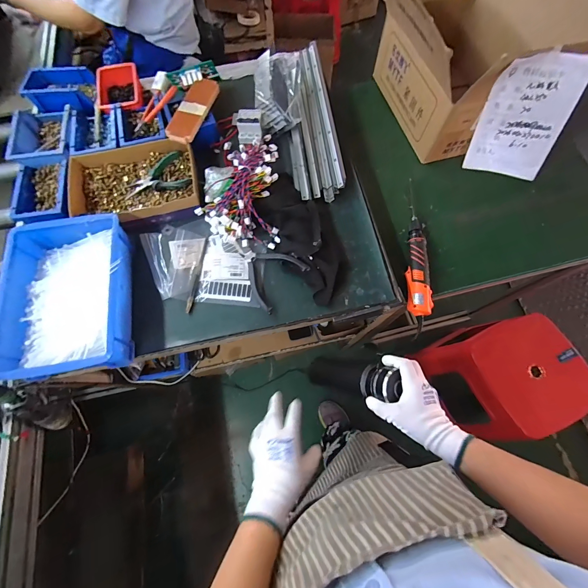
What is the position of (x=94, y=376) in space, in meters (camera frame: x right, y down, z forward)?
(-0.557, 0.231, 0.814)

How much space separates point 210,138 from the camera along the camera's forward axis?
69.3 cm

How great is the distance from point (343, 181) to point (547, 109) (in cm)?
39.5

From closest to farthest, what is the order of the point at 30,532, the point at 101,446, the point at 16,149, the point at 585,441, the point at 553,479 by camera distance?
the point at 553,479 → the point at 30,532 → the point at 16,149 → the point at 101,446 → the point at 585,441

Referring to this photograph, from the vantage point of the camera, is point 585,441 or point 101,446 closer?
point 101,446

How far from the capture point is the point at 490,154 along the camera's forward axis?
0.637 metres

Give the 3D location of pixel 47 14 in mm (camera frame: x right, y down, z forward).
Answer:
(-731, -829, 868)

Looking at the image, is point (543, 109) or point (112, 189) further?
point (112, 189)

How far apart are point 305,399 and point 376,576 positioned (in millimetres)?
1180

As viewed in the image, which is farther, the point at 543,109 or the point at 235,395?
the point at 235,395

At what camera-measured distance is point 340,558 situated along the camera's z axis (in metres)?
0.272

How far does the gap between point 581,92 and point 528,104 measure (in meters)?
0.074

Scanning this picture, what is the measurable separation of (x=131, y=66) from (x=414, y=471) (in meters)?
1.081

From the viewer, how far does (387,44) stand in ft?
2.639

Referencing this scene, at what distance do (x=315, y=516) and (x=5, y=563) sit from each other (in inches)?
21.68

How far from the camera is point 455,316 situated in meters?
1.390

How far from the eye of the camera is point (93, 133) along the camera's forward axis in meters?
0.727

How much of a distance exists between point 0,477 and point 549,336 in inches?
52.32

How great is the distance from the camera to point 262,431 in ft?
1.606

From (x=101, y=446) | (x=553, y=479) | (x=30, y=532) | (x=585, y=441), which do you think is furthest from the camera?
(x=585, y=441)

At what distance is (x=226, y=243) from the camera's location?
639mm

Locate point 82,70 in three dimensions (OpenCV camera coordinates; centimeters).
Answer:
(-55.5, -58.7, 76.9)

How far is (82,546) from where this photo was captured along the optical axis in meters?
0.955
